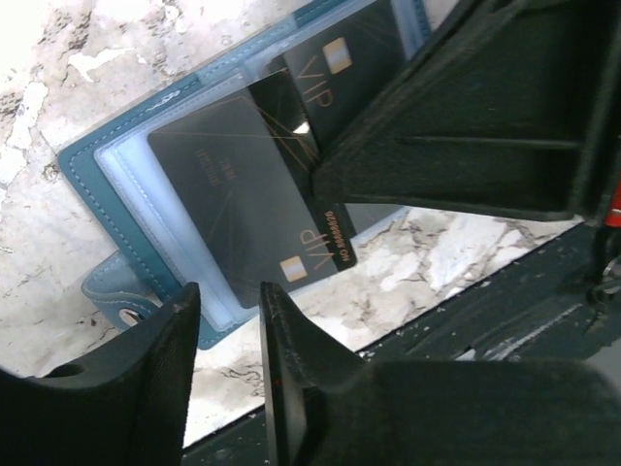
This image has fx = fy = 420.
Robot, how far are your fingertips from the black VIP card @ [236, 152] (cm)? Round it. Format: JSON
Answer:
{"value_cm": 5}
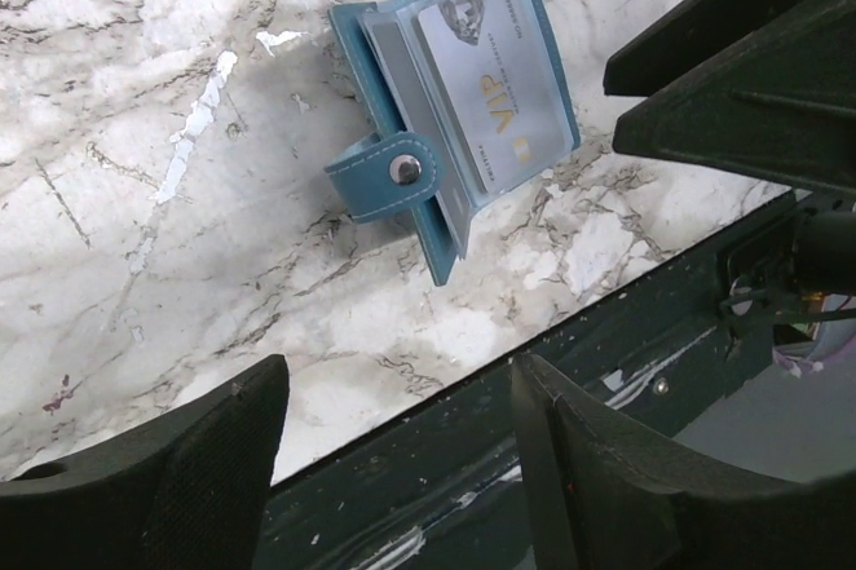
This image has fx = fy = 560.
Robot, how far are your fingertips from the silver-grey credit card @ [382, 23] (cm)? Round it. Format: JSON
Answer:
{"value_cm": 14}
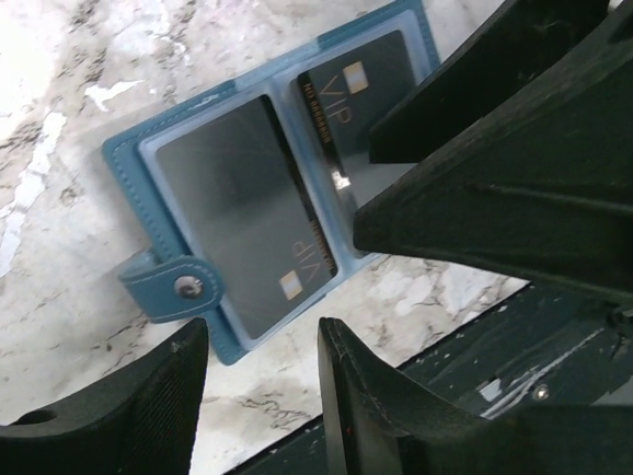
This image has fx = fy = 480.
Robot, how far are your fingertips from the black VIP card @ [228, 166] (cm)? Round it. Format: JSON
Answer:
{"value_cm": 7}
